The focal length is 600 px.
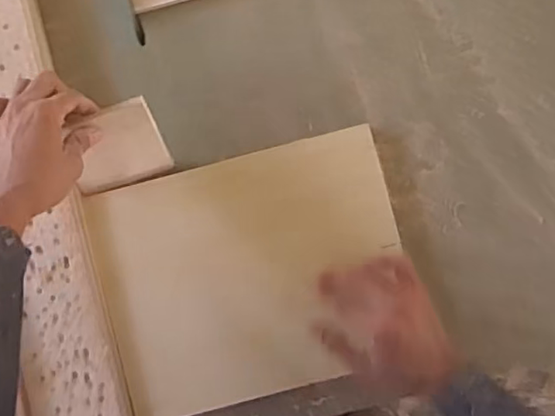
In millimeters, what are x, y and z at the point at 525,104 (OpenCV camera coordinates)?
(265, -111, 650)

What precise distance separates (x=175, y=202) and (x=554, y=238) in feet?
1.328

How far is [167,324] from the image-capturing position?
625 mm

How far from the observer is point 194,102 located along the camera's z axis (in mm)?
641

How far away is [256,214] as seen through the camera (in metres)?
0.625

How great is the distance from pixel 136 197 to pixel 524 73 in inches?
17.09

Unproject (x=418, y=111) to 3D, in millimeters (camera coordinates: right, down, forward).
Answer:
(151, -104, 647)

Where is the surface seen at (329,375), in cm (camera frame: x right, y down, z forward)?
(5.1, 16.9, 61.3)

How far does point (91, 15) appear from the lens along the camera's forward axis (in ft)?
2.047

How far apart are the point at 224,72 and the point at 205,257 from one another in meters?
0.200

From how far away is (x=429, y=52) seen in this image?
648 millimetres

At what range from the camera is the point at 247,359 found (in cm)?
62.8

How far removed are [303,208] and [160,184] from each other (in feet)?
0.498

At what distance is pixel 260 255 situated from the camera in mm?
629

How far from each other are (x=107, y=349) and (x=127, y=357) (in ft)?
0.073

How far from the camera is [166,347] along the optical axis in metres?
0.625

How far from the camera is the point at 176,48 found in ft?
2.087
